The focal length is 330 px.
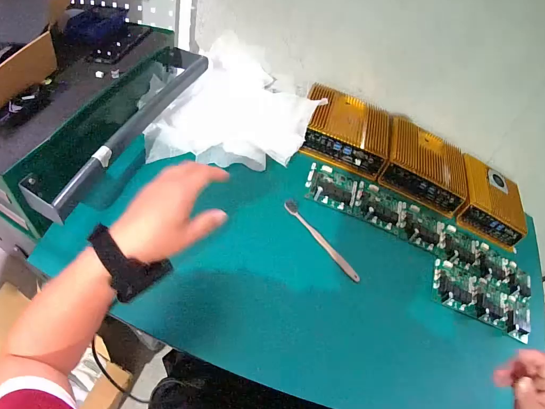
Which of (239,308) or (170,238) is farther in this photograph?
(239,308)

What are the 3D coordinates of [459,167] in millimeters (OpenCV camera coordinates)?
(404, -84, 623)

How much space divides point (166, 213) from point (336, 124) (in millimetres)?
410

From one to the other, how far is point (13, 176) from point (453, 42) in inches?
32.02

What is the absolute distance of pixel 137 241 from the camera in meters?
0.279

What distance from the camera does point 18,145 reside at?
1.243 feet

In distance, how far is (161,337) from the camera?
389 mm

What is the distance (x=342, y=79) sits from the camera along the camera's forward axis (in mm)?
680

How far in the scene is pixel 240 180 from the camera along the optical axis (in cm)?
55.6

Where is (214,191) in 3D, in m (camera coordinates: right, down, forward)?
(-0.096, -0.021, 0.537)

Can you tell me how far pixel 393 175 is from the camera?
0.600 m

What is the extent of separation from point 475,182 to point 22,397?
0.801m

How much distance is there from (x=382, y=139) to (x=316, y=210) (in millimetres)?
211

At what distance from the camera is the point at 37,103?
1.366ft

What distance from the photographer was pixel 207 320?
1.358 feet

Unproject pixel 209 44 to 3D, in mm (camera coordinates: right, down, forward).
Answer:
(-140, -377, 693)

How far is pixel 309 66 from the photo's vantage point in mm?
686

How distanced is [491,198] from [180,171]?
0.627 meters

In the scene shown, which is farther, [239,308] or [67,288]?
[239,308]

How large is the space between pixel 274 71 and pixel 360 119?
23.2 centimetres
